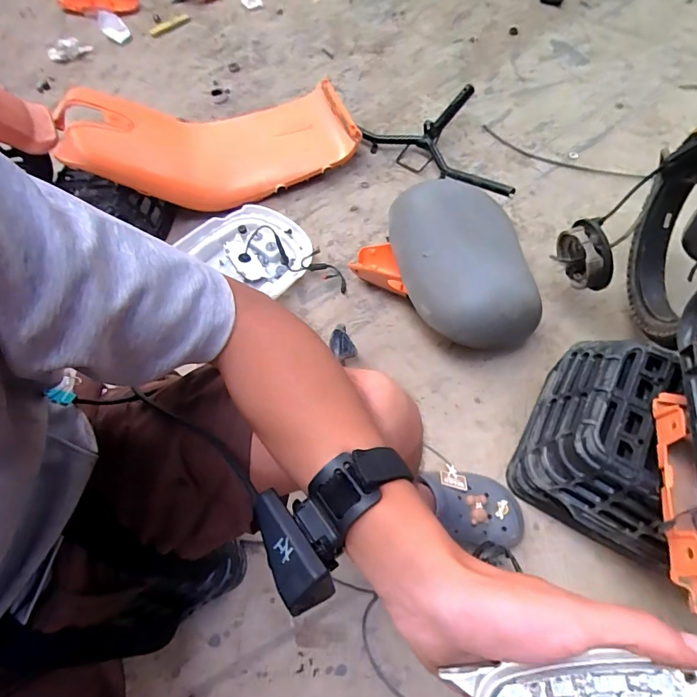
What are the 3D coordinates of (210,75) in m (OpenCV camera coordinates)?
(-0.381, -0.753, 1.206)

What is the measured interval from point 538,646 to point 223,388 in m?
0.286

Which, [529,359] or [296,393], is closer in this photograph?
[296,393]

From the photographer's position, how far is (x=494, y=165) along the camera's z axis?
42.04 inches

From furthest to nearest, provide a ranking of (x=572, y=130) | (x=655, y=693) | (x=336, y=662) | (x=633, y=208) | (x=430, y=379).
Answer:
(x=572, y=130) → (x=633, y=208) → (x=430, y=379) → (x=336, y=662) → (x=655, y=693)

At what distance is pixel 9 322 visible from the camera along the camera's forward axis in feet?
0.717

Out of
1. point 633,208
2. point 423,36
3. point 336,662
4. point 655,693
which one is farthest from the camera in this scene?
point 423,36

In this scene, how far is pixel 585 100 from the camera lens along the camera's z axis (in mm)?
1156

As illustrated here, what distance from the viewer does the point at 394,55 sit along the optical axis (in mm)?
1212

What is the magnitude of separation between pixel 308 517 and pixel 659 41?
1638 mm

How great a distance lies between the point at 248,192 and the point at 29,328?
0.868 meters

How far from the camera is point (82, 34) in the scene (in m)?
1.331

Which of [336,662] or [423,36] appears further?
[423,36]

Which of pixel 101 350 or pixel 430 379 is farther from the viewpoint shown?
pixel 430 379

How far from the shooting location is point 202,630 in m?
0.672

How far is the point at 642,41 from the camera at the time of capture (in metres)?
1.236

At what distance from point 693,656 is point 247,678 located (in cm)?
64.3

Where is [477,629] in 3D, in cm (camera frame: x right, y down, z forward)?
(6.2, 13.5, 20.9)

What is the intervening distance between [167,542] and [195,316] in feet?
0.885

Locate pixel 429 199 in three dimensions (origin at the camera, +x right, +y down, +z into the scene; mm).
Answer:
(152, -279, 819)

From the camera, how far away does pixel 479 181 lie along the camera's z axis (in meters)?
0.948

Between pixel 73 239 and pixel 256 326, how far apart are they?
4.86 inches

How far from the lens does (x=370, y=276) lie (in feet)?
2.840
